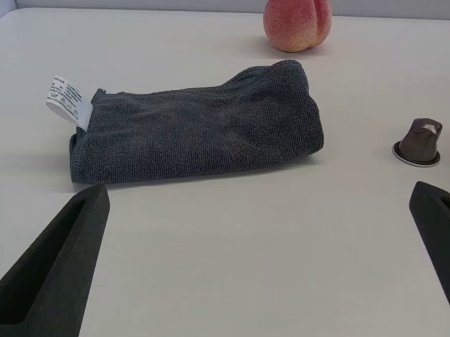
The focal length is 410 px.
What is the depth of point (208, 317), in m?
0.206
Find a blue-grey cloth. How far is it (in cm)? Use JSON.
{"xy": [241, 125], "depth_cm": 30.4}
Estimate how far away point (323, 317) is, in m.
0.206
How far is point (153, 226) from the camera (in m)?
0.255
